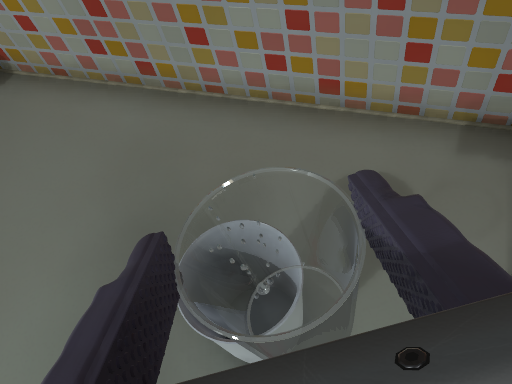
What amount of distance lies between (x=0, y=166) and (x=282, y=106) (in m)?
0.309

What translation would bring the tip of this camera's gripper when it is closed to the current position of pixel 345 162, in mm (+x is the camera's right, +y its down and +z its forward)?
(80, -42, 248)

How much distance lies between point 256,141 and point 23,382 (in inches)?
11.40

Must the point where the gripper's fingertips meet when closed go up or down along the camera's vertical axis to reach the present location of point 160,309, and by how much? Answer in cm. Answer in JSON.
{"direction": "down", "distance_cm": 2.4}

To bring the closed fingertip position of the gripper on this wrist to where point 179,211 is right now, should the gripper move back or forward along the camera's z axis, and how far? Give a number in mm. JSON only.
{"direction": "forward", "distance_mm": 250}

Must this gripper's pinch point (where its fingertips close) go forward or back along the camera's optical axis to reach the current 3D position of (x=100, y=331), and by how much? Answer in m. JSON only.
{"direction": "back", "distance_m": 0.064}

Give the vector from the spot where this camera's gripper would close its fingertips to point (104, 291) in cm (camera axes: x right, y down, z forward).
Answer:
(-5.0, 1.6, -4.0)

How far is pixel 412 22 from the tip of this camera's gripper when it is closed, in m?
0.257

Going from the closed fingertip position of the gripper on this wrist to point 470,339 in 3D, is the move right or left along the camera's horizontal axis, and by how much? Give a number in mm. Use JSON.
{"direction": "right", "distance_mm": 27}

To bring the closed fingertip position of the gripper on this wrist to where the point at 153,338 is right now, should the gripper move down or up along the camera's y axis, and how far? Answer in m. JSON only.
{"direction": "down", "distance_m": 0.029}

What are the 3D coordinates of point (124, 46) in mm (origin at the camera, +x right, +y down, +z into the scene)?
(-136, -150, 483)

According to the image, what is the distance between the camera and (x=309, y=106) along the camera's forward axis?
0.475 metres

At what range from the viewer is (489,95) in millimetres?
400

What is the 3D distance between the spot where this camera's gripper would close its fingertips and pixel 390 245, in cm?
6.9

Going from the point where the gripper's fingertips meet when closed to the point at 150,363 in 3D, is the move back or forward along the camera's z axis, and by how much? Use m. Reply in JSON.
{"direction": "back", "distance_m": 0.051}

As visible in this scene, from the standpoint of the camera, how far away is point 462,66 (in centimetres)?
38.2

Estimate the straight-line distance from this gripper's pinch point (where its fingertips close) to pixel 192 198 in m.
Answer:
0.263

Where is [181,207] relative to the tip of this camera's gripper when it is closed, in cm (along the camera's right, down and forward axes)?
(-7.2, -0.1, 25.2)

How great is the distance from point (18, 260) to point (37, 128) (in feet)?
0.535

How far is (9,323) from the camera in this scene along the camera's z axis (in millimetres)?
403
